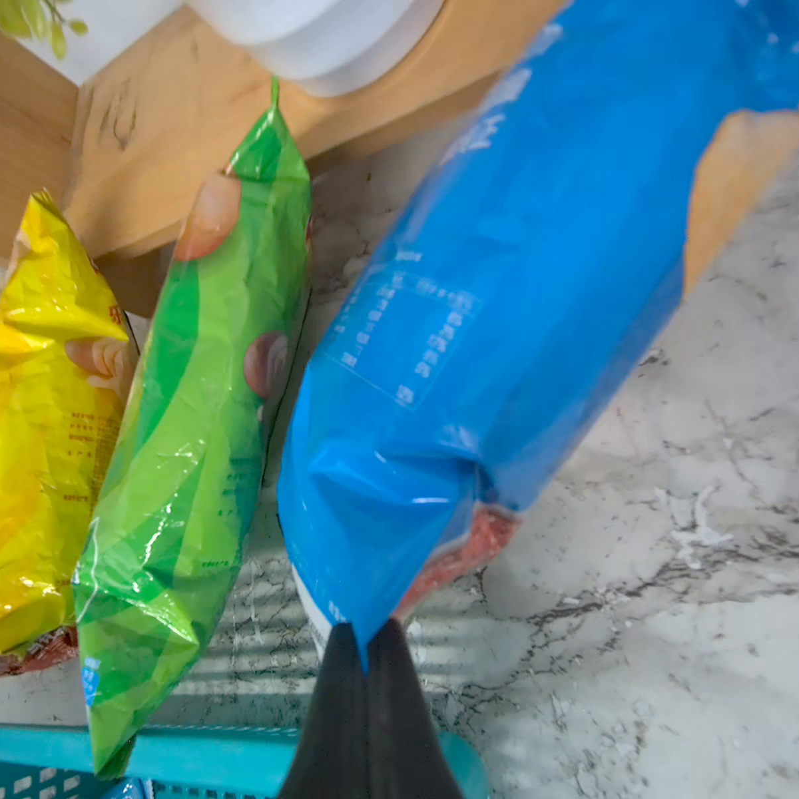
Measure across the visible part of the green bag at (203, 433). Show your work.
True size ≈ 5.4 cm
Opposite edges: (126, 410), (265, 452)
Size in pixels = √((265 - 126)² + (452 - 410)²) = 145 px
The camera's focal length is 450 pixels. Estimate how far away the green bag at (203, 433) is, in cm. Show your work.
Distance = focal length · true size / size in pixels = 450 · 5.4 / 145 = 16.8 cm
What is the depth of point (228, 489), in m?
0.162
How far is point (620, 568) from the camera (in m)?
0.183
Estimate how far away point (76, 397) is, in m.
0.226
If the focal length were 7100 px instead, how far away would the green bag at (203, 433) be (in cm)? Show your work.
Distance = focal length · true size / size in pixels = 7100 · 5.4 / 145 = 264.4 cm
